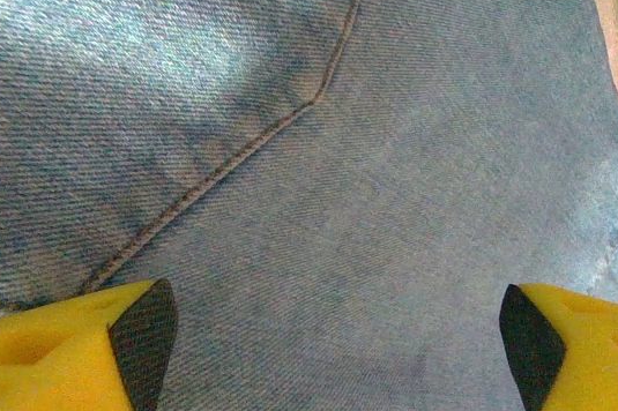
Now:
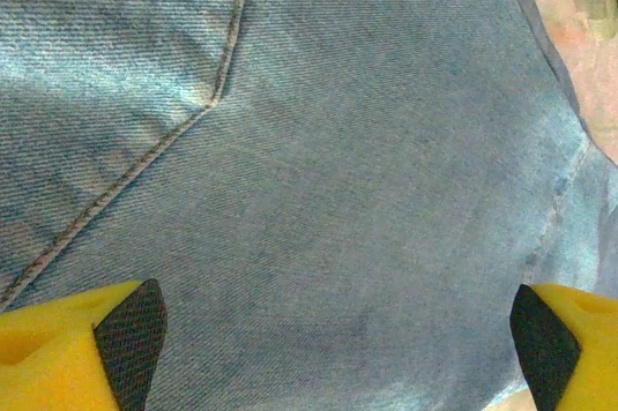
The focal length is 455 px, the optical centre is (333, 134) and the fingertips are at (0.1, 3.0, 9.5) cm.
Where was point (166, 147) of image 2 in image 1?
[262, 143]
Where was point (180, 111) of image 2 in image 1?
[283, 104]
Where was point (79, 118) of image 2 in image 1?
[181, 99]
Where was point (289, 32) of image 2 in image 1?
[396, 34]
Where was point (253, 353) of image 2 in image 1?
[321, 385]
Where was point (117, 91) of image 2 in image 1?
[226, 73]
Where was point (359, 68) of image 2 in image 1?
[452, 85]
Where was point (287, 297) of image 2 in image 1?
[353, 325]
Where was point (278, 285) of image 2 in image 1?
[346, 311]
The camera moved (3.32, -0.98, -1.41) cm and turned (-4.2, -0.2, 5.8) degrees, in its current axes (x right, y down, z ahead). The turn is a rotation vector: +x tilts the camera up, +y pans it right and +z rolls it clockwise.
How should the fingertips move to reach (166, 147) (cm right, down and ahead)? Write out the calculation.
Match in image 1: (262, 143)
Lens distortion: small
With the camera's turn undone = (262, 143) rotated by (4.2, 0.2, -5.8) degrees = (263, 117)
Parallax in x = 263 - 166 = 97 px
Pixels from centre = 263 - 333 = -70 px
Depth = (focal length * move right - pixels from centre * move ahead) / parallax = (455 * 3.32 - (-70) * (-1.41)) / 97 = (1510.6 - 98.7) / 97 = 1411.9 / 97 = 14.6 cm
Right of the camera = (x - centre x) * depth / focal length = (166 - 333) * 14.6 / 455 = -5.4 cm
Down from the camera = (y - centre y) * depth / focal length = (147 - 134) * 14.6 / 455 = 0.4 cm
From the fingertips = (right, down, depth) - fingertips = (-5.4, 0.4, 14.6) - (0.1, 3.0, 9.5) = (-5.5, -2.6, 5.1) cm
Would the fingertips close on that exact spot? no
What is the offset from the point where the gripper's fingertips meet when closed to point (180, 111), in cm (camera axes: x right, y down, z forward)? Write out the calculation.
Match in image 1: (283, 104)
Lens distortion: small
With the camera's turn undone = (283, 104) rotated by (4.2, 0.2, -5.8) degrees = (280, 76)
Parallax in x = 280 - 180 = 100 px
Pixels from centre = 280 - 333 = -53 px
Depth = (focal length * move right - pixels from centre * move ahead) / parallax = (455 * 3.32 - (-53) * (-1.41)) / 100 = (1510.6 - 74.73) / 100 = 1435.87 / 100 = 14.4 cm
Right of the camera = (x - centre x) * depth / focal length = (180 - 333) * 14.4 / 455 = -4.8 cm
Down from the camera = (y - centre y) * depth / focal length = (111 - 134) * 14.4 / 455 = -0.7 cm
From the fingertips = (right, down, depth) - fingertips = (-4.8, -0.7, 14.4) - (0.1, 3.0, 9.5) = (-4.9, -3.7, 4.9) cm
Would the fingertips close on that exact spot? no
